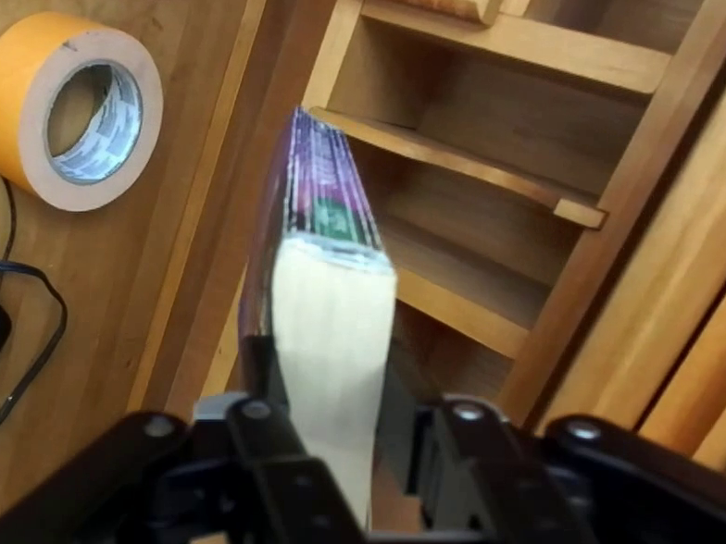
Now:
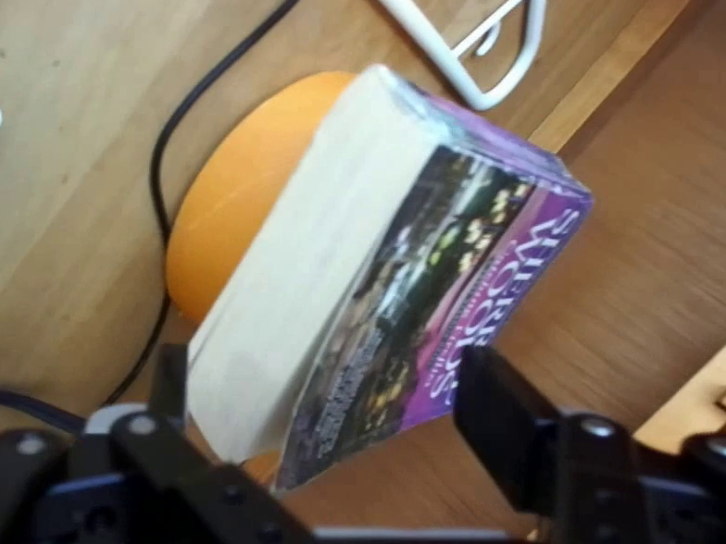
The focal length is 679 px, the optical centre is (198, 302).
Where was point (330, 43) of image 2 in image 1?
[12, 4]
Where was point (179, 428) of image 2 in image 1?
on the gripper
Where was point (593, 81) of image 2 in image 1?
out of view
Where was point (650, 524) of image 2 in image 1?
on the gripper
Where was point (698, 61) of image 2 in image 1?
out of view
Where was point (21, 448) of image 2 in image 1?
on the gripper
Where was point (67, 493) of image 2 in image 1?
on the gripper
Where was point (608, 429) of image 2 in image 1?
on the gripper
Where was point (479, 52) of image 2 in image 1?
out of view
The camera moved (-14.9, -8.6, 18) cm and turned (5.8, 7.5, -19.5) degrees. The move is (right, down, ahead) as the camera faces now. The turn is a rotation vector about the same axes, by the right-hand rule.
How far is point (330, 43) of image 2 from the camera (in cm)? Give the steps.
Match in image 1: (12, 4)
Lens distortion: small
Without the rotation = (12, 4) rotated by (-5.8, -7.5, 19.5) degrees = (25, 14)
Shift in x = 25 - 330 = -305 px
Pixels from centre = 25 - 198 = -173 px
Depth = (focal length · move right - pixels from centre · move ahead) / shift = (679 · (-14.9) - (-173) · 18) / (-305) = (-10117.1 - (-3114)) / (-305) = -7003.1 / (-305) = 23.0 cm
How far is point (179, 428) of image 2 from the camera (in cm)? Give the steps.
Match in image 1: it moves with the camera, so can't triangulate
Estimated depth ≈ 12.3 cm
